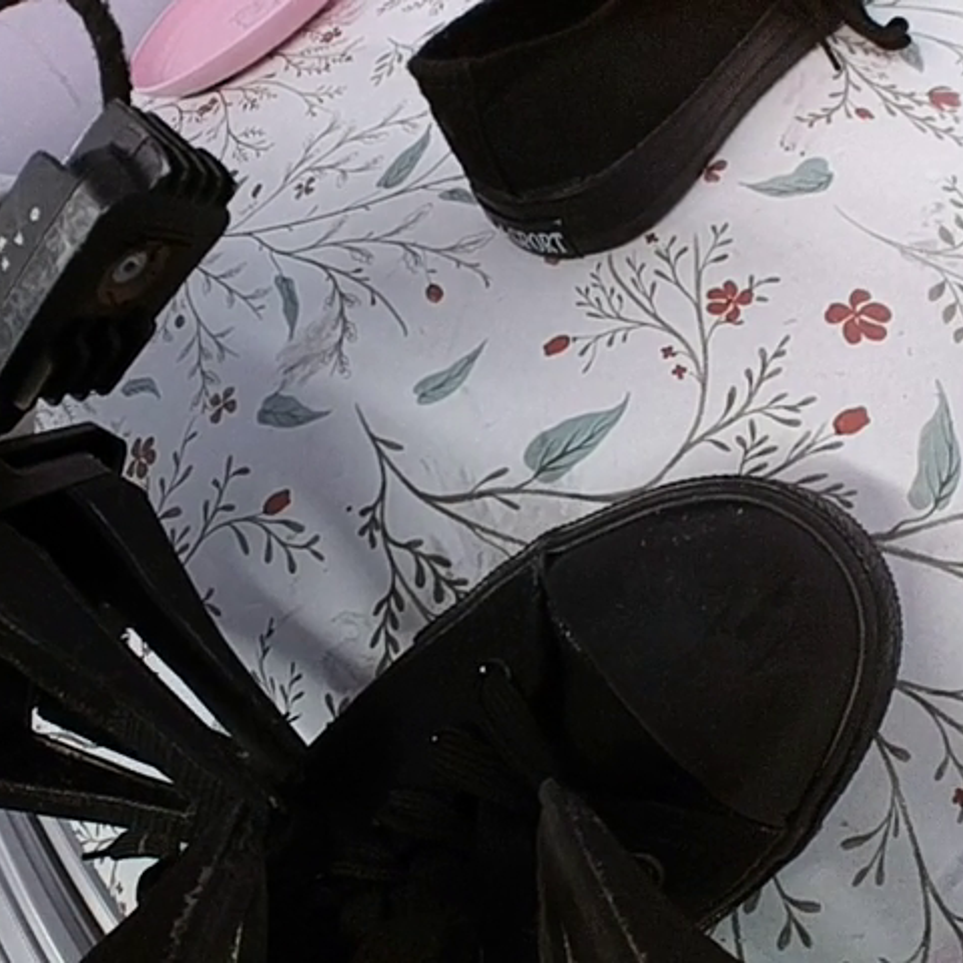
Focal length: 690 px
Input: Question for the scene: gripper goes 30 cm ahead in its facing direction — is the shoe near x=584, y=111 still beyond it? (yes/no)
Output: no
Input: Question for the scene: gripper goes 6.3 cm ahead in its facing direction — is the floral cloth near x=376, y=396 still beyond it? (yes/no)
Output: yes
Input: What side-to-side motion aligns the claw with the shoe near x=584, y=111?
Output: right 4.9 cm
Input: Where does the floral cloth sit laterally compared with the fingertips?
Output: left 0.5 cm
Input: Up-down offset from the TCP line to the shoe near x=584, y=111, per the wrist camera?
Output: up 10.7 cm
